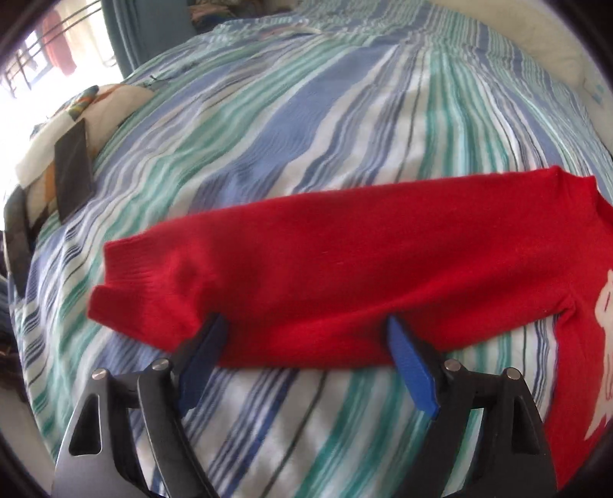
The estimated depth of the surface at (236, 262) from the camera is 11.6 cm.
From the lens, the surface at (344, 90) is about 19.8 cm away.
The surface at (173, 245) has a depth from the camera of 12.3 cm.
